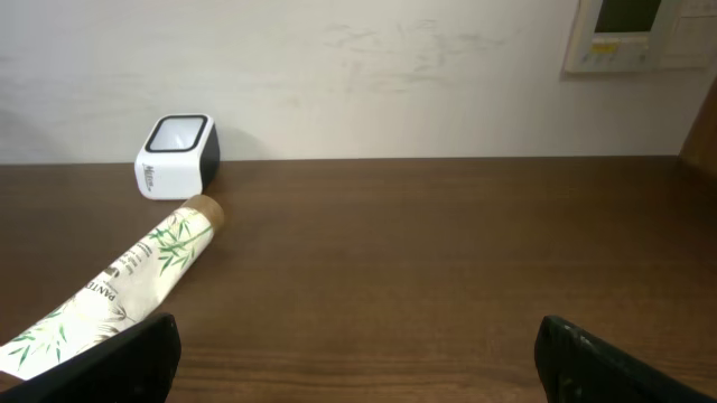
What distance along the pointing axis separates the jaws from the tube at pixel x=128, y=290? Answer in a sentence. Projected onto the approach axis, the distance from the fingertips to the tube at pixel x=128, y=290 comes to 16.8cm.
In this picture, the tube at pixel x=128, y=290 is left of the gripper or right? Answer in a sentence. To bring the tool in line with the tube at pixel x=128, y=290, nudge it left.
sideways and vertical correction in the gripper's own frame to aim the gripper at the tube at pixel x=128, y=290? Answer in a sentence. The alignment correction needed for the tube at pixel x=128, y=290 in the gripper's own frame is 18.9cm to the left and 12.1cm down.
